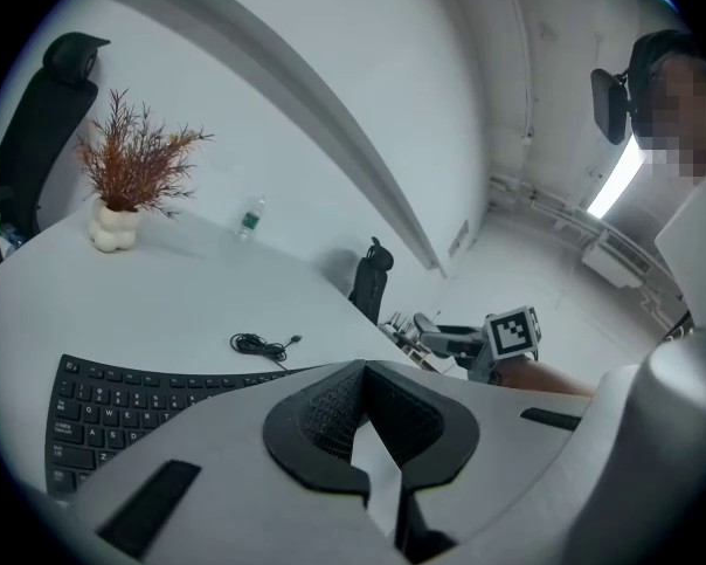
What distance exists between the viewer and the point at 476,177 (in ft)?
5.406

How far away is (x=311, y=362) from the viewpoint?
13.16 inches

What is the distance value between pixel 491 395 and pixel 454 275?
10.597ft

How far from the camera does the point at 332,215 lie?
1.021 m

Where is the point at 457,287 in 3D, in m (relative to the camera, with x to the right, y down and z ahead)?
(1.774, 0.090, 2.722)

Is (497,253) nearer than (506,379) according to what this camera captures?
No

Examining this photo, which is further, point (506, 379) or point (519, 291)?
point (519, 291)

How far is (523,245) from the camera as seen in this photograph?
2.171m

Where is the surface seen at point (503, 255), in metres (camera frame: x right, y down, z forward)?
(2.489, -0.432, 2.357)

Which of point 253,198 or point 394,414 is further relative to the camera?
point 253,198

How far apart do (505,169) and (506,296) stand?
1.903 m

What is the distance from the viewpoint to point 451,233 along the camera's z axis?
1.929 metres

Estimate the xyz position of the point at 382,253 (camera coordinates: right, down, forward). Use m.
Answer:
(0.199, -0.196, 1.158)

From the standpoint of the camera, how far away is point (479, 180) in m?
1.764

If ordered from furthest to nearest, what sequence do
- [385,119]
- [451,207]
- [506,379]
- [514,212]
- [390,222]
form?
[514,212], [451,207], [390,222], [385,119], [506,379]

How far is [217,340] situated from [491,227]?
3.683 m

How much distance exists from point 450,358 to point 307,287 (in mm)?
2806

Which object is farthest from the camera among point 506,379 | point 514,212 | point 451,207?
point 514,212

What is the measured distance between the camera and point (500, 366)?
202 mm

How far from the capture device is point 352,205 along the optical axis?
1067mm

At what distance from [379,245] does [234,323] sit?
35.40 inches

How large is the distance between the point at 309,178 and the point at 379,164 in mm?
408

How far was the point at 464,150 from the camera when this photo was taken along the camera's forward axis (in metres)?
1.239
